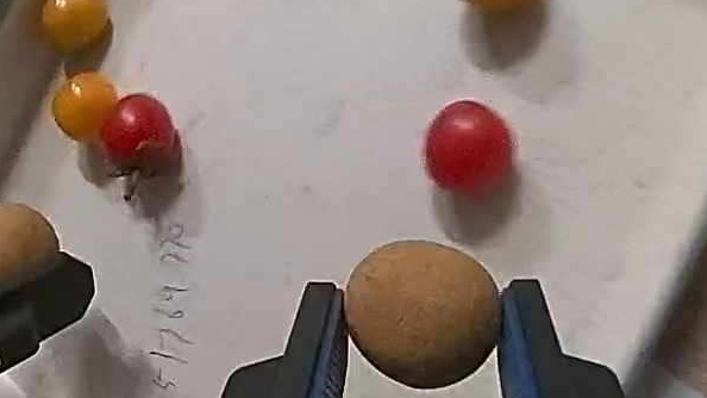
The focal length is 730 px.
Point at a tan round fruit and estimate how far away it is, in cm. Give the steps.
Position in the image: (419, 300)
Edges: (421, 241), (421, 387)
Apparent size = 387 − 241 = 146 px
Physical size ≈ 2.4 cm
Depth = focal length × physical size ÷ apparent size = 730 × 2.4 ÷ 146 = 12.0 cm
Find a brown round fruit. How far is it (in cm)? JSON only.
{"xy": [8, 242], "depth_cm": 16.1}
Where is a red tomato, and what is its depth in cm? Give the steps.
Position in the image: (465, 144)
Edges: (468, 100), (468, 194)
Apparent size = 194 − 100 = 94 px
Physical size ≈ 2.2 cm
Depth = focal length × physical size ÷ apparent size = 730 × 2.2 ÷ 94 = 17.1 cm
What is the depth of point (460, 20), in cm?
19.1
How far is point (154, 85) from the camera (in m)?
0.215
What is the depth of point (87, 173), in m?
0.216
